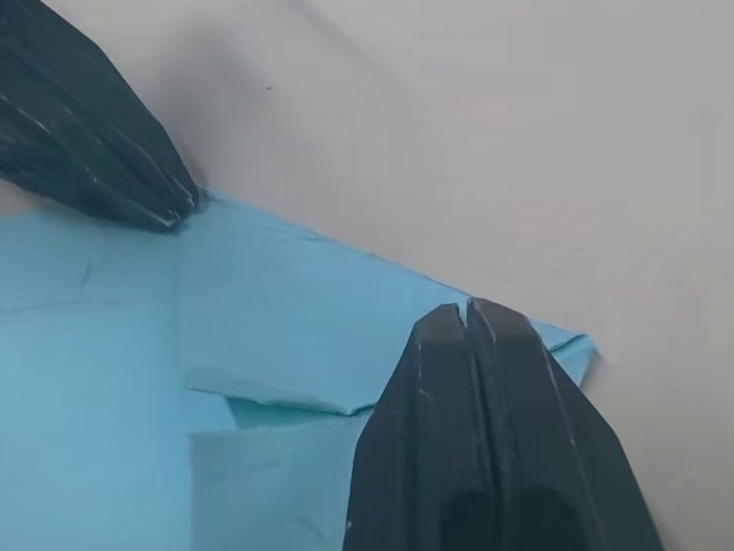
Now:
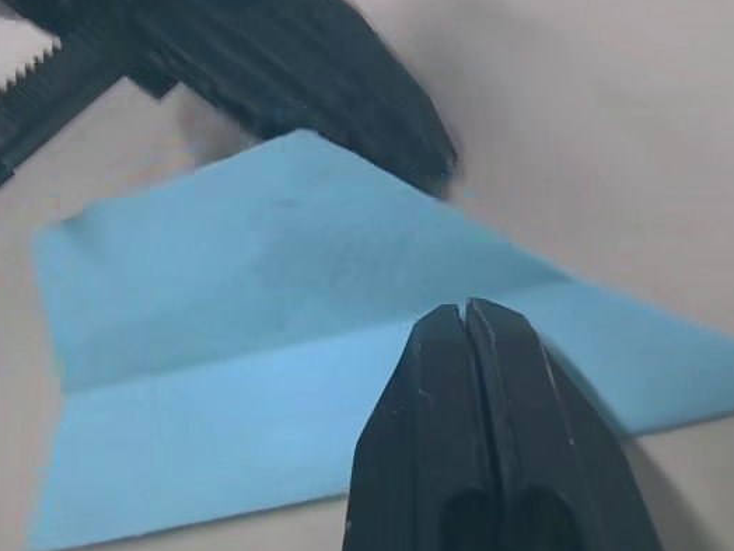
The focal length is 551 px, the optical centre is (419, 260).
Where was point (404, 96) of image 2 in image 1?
moved
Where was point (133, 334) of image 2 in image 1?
out of view
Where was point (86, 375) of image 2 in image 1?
out of view
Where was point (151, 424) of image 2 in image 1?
out of view
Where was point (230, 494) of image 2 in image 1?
out of view
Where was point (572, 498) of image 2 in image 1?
on the gripper
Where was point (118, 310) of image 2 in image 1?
out of view
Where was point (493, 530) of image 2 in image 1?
on the gripper
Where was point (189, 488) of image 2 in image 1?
out of view
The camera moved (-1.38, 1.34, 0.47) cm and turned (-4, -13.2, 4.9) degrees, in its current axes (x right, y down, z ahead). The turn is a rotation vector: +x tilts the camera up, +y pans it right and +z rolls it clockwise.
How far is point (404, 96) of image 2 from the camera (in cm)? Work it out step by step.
In image 1: it moved, so can't triangulate
Depth by eye: about 10.7 cm
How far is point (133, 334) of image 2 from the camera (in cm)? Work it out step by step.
In image 1: out of view, so can't triangulate
Depth by eye: about 12.2 cm
